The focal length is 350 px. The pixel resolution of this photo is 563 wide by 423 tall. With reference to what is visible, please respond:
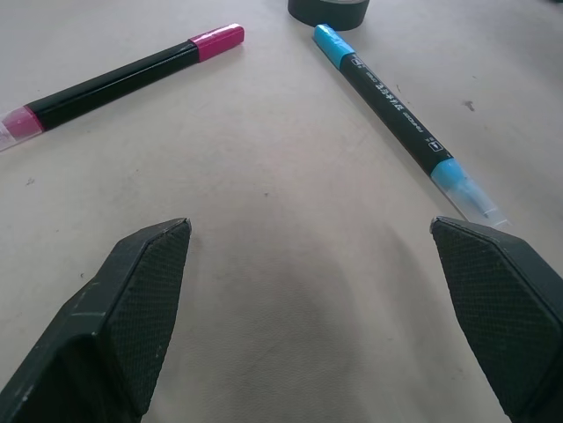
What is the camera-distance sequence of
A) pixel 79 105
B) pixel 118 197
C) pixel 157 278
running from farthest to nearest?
pixel 79 105, pixel 118 197, pixel 157 278

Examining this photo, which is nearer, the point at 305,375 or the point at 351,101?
the point at 305,375

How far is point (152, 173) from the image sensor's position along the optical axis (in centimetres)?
13.4

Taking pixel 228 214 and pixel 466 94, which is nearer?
pixel 228 214

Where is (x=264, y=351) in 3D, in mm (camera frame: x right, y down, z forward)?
(-5, 40, 100)

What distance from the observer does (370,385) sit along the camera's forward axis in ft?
0.321

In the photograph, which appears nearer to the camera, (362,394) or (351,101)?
(362,394)

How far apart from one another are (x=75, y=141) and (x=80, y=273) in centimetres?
6.1

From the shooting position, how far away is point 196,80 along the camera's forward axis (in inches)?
6.73

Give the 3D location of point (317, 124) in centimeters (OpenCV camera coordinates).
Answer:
(1.6, -4.1, 16.0)

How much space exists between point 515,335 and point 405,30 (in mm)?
214

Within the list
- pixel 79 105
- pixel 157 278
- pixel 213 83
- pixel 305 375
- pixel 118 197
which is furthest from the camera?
pixel 213 83

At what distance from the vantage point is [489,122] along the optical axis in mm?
174

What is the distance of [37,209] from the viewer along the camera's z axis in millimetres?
120

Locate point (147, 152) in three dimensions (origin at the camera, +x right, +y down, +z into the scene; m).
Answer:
(-0.054, -0.024, 0.140)

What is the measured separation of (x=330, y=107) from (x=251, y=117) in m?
0.040

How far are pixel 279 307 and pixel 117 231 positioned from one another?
0.199ft

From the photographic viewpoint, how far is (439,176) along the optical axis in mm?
146

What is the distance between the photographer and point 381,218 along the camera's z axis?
0.132 m

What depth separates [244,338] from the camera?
0.102 m

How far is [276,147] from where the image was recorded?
5.85 inches

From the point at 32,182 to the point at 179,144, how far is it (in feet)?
0.180

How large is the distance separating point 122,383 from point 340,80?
169mm
